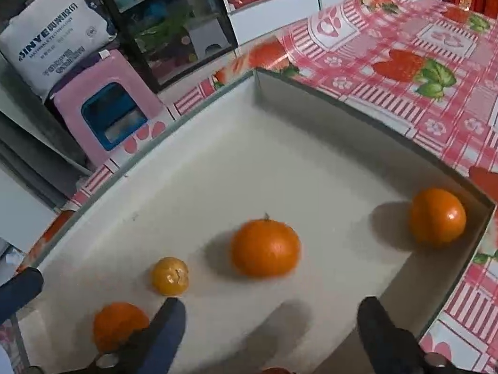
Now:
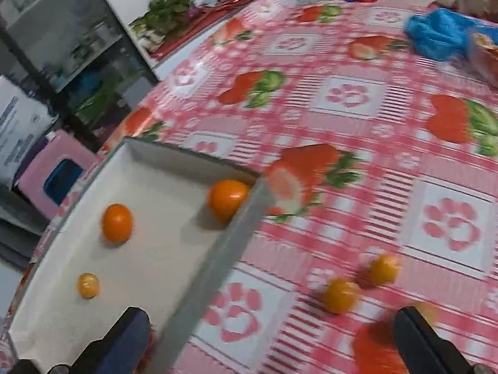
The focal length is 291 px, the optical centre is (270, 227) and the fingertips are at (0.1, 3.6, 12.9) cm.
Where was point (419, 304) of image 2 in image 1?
out of view
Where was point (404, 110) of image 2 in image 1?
out of view
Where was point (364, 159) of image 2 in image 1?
out of view
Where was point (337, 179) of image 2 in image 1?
out of view
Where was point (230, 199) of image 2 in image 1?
[446, 217]
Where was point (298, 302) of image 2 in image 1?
[488, 367]
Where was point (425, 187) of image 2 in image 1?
out of view
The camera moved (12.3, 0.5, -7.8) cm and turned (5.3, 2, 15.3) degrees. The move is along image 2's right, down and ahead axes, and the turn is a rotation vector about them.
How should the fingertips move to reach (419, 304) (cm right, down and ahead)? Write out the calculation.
In image 1: out of view, so can't triangulate
Depth ≈ 16.9 cm
Right of the camera ≈ 9.9 cm
Down from the camera ≈ 5.1 cm
Offset = (right, down, depth) − fingertips = (9.9, 5.1, 16.9) − (0.1, 3.6, 12.9) = (9.8, 1.5, 4.0) cm
Between the fingers? no
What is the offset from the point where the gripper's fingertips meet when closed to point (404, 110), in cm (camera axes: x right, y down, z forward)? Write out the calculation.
In image 1: out of view, so can't triangulate
Depth ≈ 25.3 cm
Right of the camera ≈ 13.6 cm
Down from the camera ≈ -11.9 cm
Offset = (right, down, depth) − fingertips = (13.6, -11.9, 25.3) − (0.1, 3.6, 12.9) = (13.5, -15.5, 12.4) cm
Between the fingers? no
